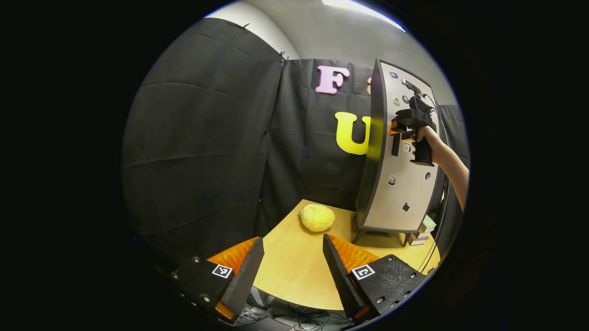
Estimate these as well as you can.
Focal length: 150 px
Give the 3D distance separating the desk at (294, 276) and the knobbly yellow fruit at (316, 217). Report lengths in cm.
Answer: ~35.8cm
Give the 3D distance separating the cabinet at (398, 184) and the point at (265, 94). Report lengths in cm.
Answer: ~116.9cm
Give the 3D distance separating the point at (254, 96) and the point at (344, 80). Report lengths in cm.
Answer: ~70.8cm
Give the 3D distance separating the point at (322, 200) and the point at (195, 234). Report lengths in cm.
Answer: ~104.4cm
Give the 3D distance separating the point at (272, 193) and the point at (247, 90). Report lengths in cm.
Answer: ~99.8cm
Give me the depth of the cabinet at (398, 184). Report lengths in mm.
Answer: Somewhere near 494mm.
